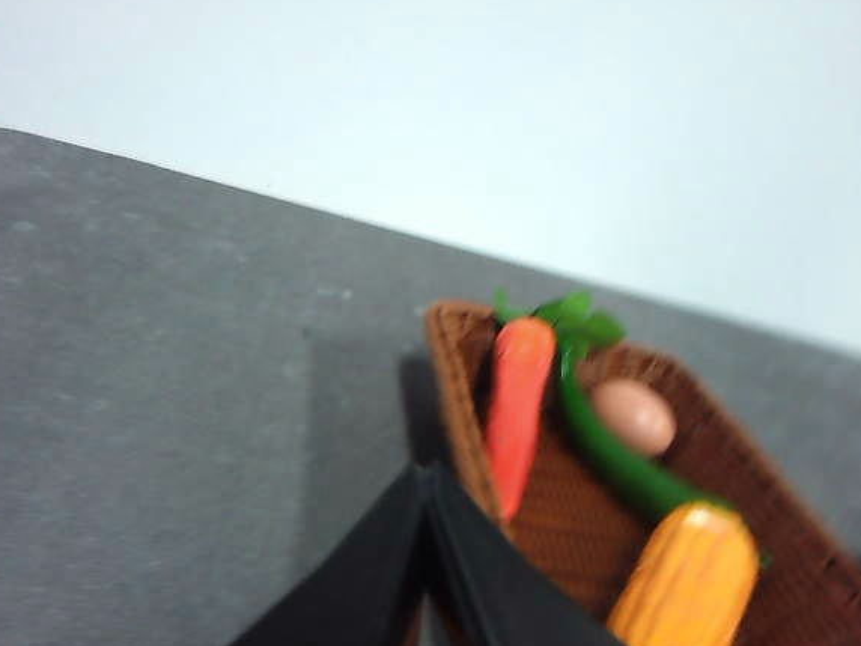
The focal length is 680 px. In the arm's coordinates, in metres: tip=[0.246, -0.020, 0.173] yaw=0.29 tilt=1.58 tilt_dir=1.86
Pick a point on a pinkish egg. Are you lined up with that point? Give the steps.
Pinkish egg: at (634, 413)
Spot straight below the gripper: below the image
Error right in the image ≈ 0.168 m
Error up in the image ≈ 0.286 m
Image right, in the arm's axes = (cos(yaw), sin(yaw)) = (cos(0.29), sin(0.29)) = (0.958, 0.286)
Image up, in the arm's axes = (-sin(yaw), cos(yaw)) = (-0.286, 0.958)
Move = error right × image right + error up × image up = 0.168 × (0.958, 0.286) + 0.286 × (-0.286, 0.958) = (0.079, 0.322) m
Goal = tip + move = (0.246, -0.020) + (0.079, 0.322) = (0.325, 0.302) m
Distance to move = √(0.079² + 0.322²) = 0.332 m
Lined up (within 0.02 m)? 0.332 ≥ 0.02, so no
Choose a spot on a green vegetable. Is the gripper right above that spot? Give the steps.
Green vegetable: at (619, 460)
Spot straight below the gripper: below the image
Error right in the image ≈ 0.153 m
Error up in the image ≈ 0.246 m
Image right, in the arm's axes = (cos(yaw), sin(yaw)) = (cos(0.29), sin(0.29)) = (0.958, 0.286)
Image up, in the arm's axes = (-sin(yaw), cos(yaw)) = (-0.286, 0.958)
Move = error right × image right + error up × image up = 0.153 × (0.958, 0.286) + 0.246 × (-0.286, 0.958) = (0.076, 0.279) m
Goal = tip + move = (0.246, -0.020) + (0.076, 0.279) = (0.322, 0.259) m
Distance to move = √(0.076² + 0.279²) = 0.289 m
Lined up (within 0.02 m)? 0.289 ≥ 0.02, so no
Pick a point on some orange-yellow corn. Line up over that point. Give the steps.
Orange-yellow corn: at (684, 586)
Spot straight below the gripper: below the image
Error right in the image ≈ 0.142 m
Error up in the image ≈ 0.125 m
Image right, in the arm's axes = (cos(yaw), sin(yaw)) = (cos(0.29), sin(0.29)) = (0.958, 0.286)
Image up, in the arm's axes = (-sin(yaw), cos(yaw)) = (-0.286, 0.958)
Move = error right × image right + error up × image up = 0.142 × (0.958, 0.286) + 0.125 × (-0.286, 0.958) = (0.100, 0.160) m
Goal = tip + move = (0.246, -0.020) + (0.100, 0.160) = (0.346, 0.140) m
Distance to move = √(0.100² + 0.160²) = 0.189 m
Lined up before the move (within 0.02 m)? 0.189 ≥ 0.02, so no
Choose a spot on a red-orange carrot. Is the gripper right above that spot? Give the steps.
Red-orange carrot: at (517, 407)
Spot straight below the gripper: below the image
Error right in the image ≈ 0.082 m
Error up in the image ≈ 0.243 m
Image right, in the arm's axes = (cos(yaw), sin(yaw)) = (cos(0.29), sin(0.29)) = (0.958, 0.286)
Image up, in the arm's axes = (-sin(yaw), cos(yaw)) = (-0.286, 0.958)
Move = error right × image right + error up × image up = 0.082 × (0.958, 0.286) + 0.243 × (-0.286, 0.958) = (0.009, 0.256) m
Goal = tip + move = (0.246, -0.020) + (0.009, 0.256) = (0.255, 0.236) m
Distance to move = √(0.009² + 0.256²) = 0.256 m
Lined up (within 0.02 m)? 0.256 ≥ 0.02, so no
